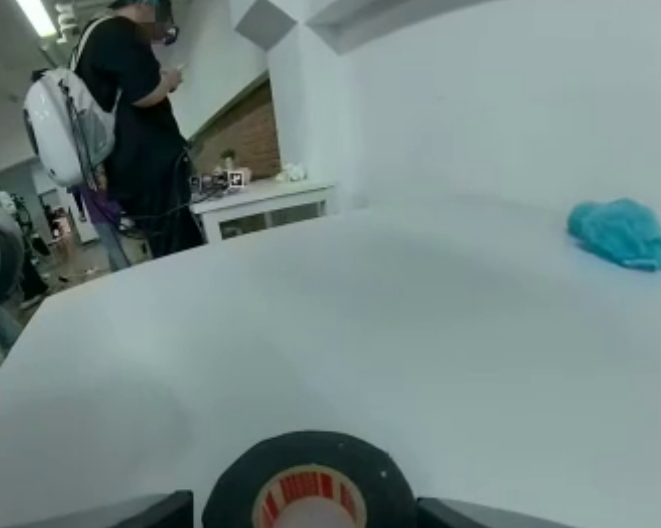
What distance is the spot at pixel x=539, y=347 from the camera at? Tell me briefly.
The z-distance from the camera to the spot at pixel x=539, y=347 is 184 mm.
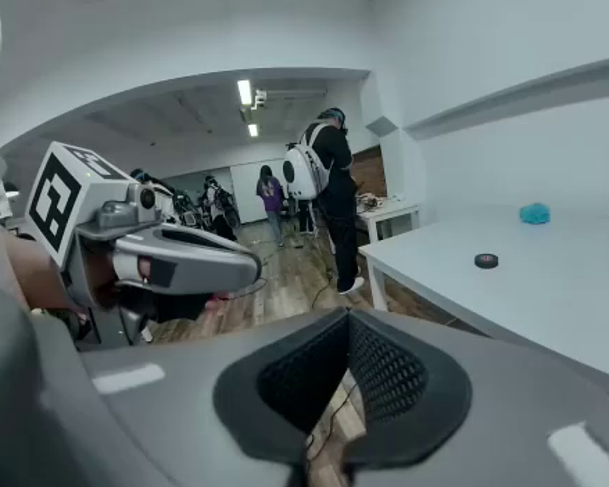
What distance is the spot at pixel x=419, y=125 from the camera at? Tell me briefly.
The z-distance from the camera to the spot at pixel x=419, y=125 is 1505 mm.
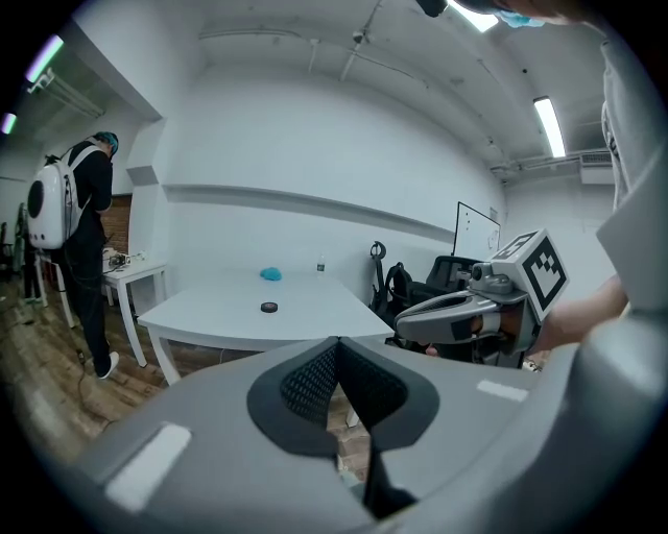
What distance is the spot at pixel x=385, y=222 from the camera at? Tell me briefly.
The z-distance from the camera to the spot at pixel x=385, y=222 is 1741 mm.
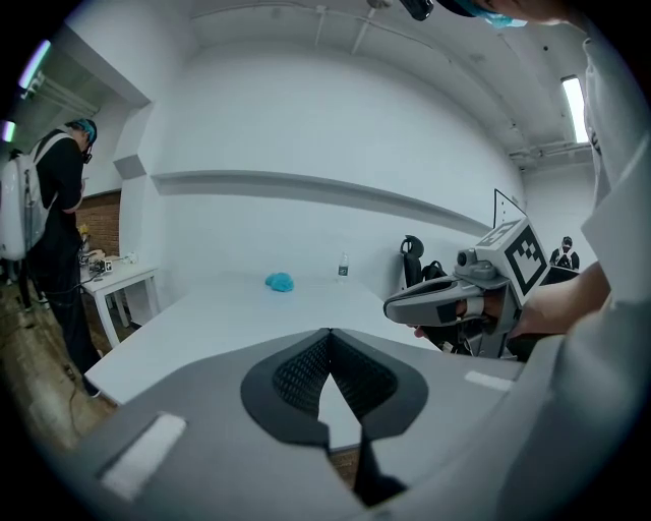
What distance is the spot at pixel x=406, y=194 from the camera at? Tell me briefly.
The z-distance from the camera to the spot at pixel x=406, y=194 is 1146 mm.
